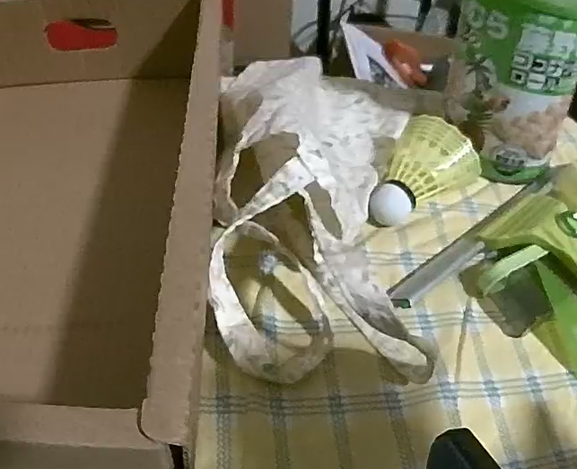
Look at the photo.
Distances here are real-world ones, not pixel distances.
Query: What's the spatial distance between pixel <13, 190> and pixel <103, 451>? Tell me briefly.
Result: approx 0.259m
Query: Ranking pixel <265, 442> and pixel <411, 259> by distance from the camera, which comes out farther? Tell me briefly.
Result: Pixel <411, 259> is further.
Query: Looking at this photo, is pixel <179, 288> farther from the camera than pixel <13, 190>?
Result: no
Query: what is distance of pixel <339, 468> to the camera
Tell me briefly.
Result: 0.240m or so.
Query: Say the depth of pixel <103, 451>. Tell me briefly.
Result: I'd say 0.151m.
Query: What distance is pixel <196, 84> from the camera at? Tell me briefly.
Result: Its depth is about 0.281m.
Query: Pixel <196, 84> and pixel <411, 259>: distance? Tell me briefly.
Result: I'd say 0.166m.
